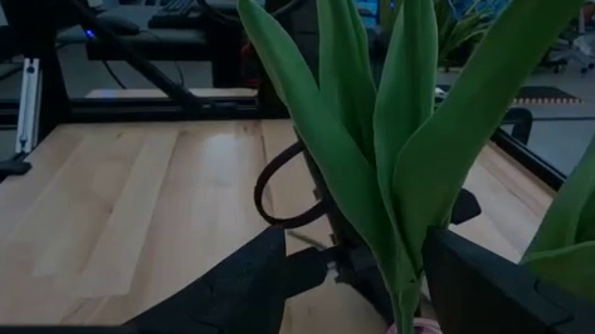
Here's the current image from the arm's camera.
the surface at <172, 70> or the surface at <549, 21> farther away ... the surface at <172, 70>
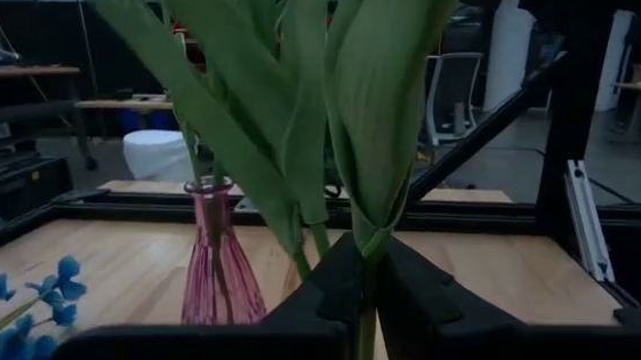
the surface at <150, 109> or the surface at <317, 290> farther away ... the surface at <150, 109>
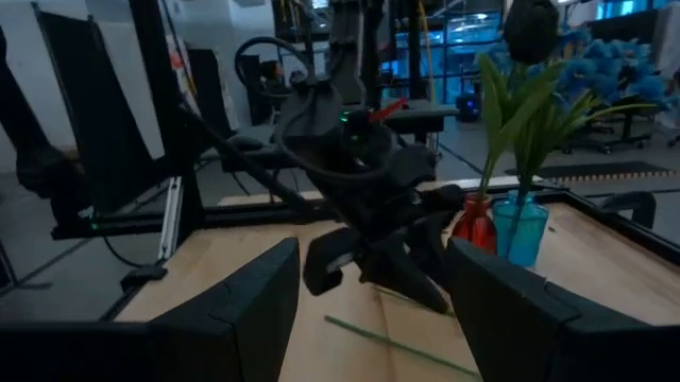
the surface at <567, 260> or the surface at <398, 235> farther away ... the surface at <567, 260>
